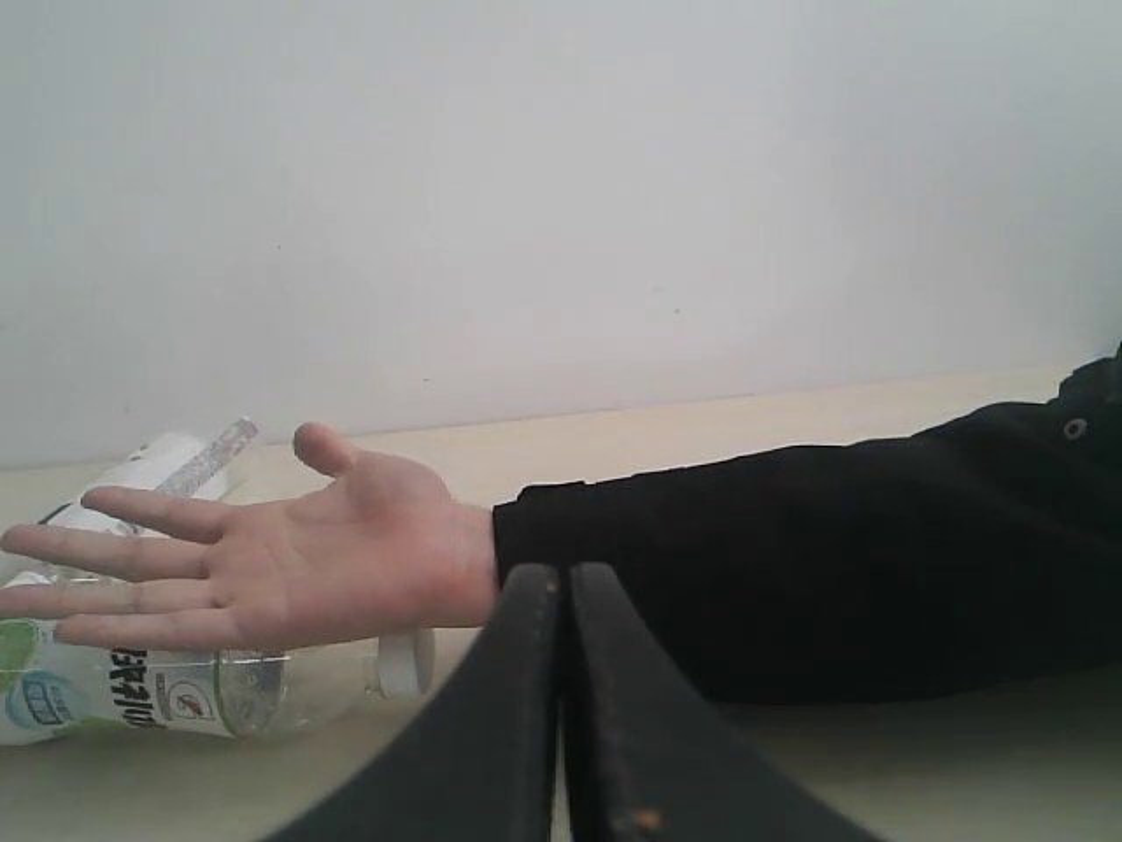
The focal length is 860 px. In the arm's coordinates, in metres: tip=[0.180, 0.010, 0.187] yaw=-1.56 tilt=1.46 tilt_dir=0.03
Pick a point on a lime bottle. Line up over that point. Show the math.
Lime bottle: pixel (142, 686)
Spot straight below the gripper: below the image
Error right in the image ≈ -0.202 m
Error up in the image ≈ 0.189 m
Image right, in the arm's axes = (cos(yaw), sin(yaw)) = (cos(-1.56), sin(-1.56)) = (0.011, -1.000)
Image up, in the arm's axes = (-sin(yaw), cos(yaw)) = (1.000, 0.011)
Move = error right × image right + error up × image up = -0.202 × (0.011, -1.000) + 0.189 × (1.000, 0.011) = (0.187, 0.204) m
Goal = tip + move = (0.180, 0.010) + (0.187, 0.204) = (0.367, 0.214) m
Length of the move = √(0.187² + 0.204²) = 0.277 m
Already lined up (within 0.02 m)? 0.277 ≥ 0.02, so no
